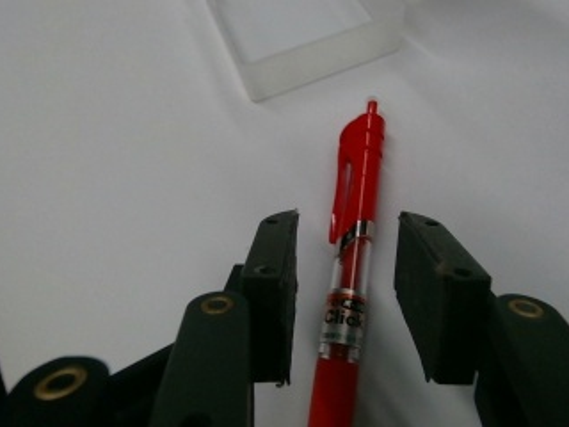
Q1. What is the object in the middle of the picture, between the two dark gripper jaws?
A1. It is a red pen with a clear section.

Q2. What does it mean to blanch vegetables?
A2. Boil briefly, then cool in ice water

Q3. Report the point-to-point distance between the red pen located at x=349, y=267 and the surface at x=98, y=264. Reply in plain English.
A3. Around 9.4 centimetres.

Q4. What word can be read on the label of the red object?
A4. Click

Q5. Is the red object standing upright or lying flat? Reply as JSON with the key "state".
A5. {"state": "lying flat"}

Q6. What's the distance from my viewpoint to the surface at x=136, y=358? Reply in plain English.
A6. I'd estimate 12.4 centimetres.

